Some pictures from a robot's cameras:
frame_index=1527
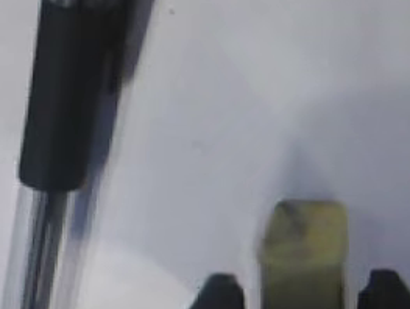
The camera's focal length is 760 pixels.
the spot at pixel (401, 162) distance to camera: 4.7 inches
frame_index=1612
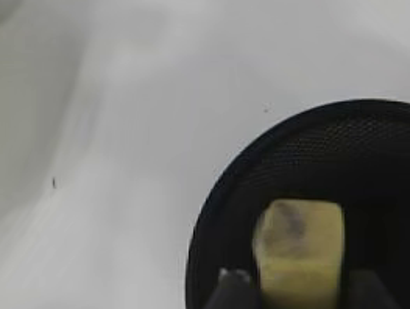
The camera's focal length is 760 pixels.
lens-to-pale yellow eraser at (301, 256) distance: 4.2 inches
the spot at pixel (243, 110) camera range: 11.8 inches
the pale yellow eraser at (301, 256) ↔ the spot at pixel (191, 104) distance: 8.0 inches
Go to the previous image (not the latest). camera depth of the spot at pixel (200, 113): 4.9 inches
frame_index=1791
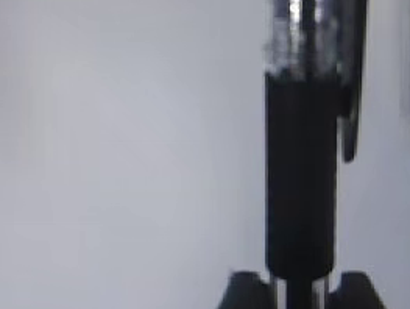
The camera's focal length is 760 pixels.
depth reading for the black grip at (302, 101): 3.6 inches
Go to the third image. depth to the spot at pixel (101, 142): 8.3 inches
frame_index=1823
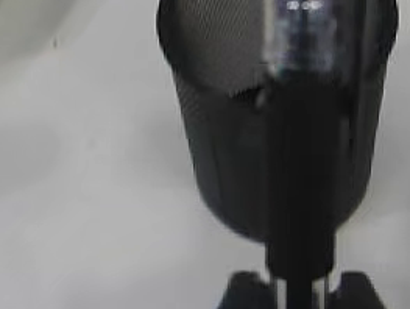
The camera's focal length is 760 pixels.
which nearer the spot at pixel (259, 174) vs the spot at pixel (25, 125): the spot at pixel (259, 174)
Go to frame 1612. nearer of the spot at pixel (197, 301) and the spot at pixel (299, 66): the spot at pixel (197, 301)
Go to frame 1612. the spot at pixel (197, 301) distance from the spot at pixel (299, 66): 5.6 inches
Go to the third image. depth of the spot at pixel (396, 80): 7.7 inches
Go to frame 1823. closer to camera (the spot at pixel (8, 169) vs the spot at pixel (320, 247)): the spot at pixel (320, 247)
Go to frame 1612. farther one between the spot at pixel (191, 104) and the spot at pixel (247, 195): the spot at pixel (191, 104)
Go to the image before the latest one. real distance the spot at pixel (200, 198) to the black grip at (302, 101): 4.9 inches
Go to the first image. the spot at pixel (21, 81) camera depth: 5.1 inches
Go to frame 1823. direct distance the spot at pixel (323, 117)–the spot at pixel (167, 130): 10.7 inches
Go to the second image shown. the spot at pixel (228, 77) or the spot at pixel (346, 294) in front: the spot at pixel (346, 294)
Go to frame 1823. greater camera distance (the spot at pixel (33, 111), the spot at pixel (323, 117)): the spot at pixel (33, 111)
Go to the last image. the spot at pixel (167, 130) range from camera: 14.3 inches
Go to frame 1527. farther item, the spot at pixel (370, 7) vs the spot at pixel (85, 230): the spot at pixel (85, 230)
